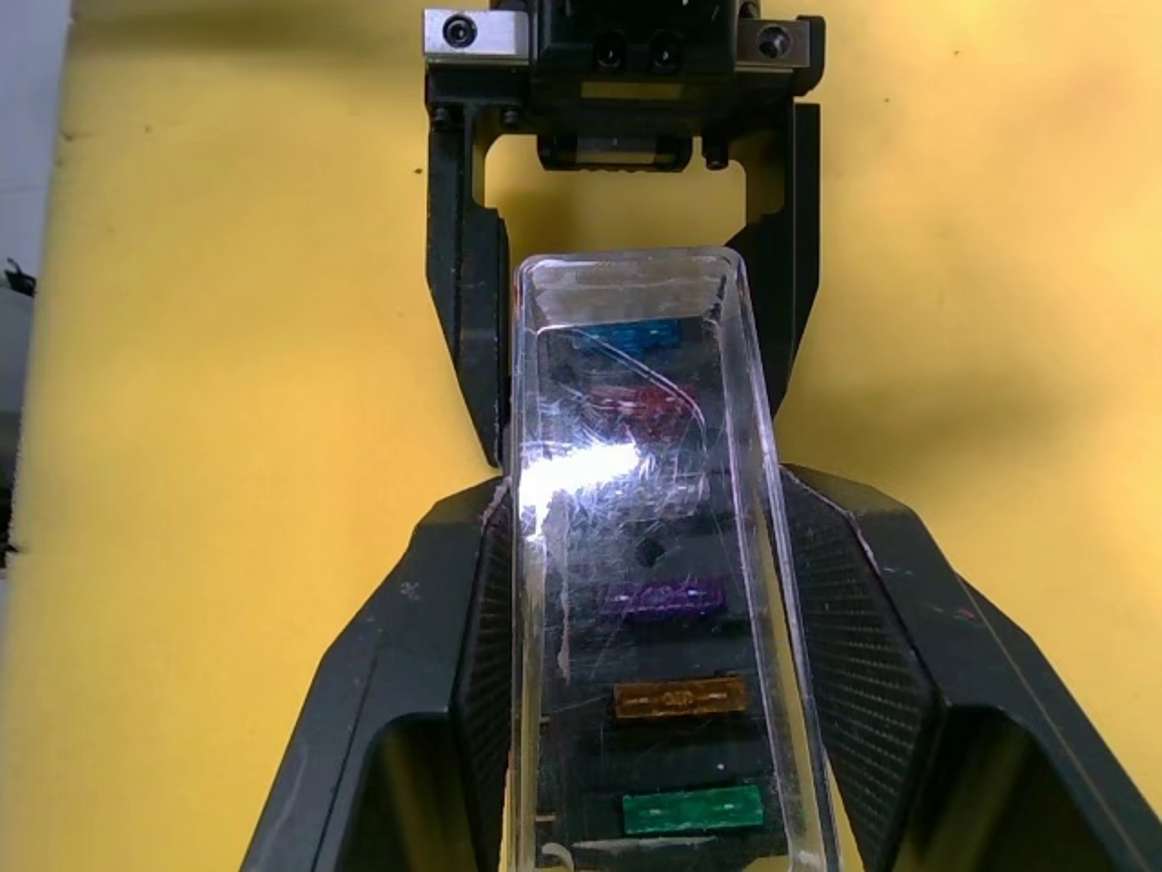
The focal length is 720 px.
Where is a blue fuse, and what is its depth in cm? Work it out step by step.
Position in the image: (636, 336)
Edges: (574, 343), (679, 334)
Apparent size = √((679 - 574)² + (343 - 334)²) = 105 px
True size ≈ 1.7 cm
Distance = focal length · true size / apparent size = 720 · 1.7 / 105 = 11.7 cm
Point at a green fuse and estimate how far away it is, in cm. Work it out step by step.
Position in the image: (723, 807)
Edges: (625, 816), (761, 805)
Apparent size = √((761 - 625)² + (816 - 805)²) = 136 px
True size ≈ 1.7 cm
Distance = focal length · true size / apparent size = 720 · 1.7 / 136 = 9.0 cm
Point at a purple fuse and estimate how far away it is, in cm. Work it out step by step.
Position in the image: (676, 598)
Edges: (601, 608), (723, 592)
Apparent size = √((723 - 601)² + (608 - 592)²) = 123 px
True size ≈ 1.7 cm
Distance = focal length · true size / apparent size = 720 · 1.7 / 123 = 10.0 cm
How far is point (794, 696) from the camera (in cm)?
8.6
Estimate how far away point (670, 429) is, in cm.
10.8
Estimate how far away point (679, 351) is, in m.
0.11
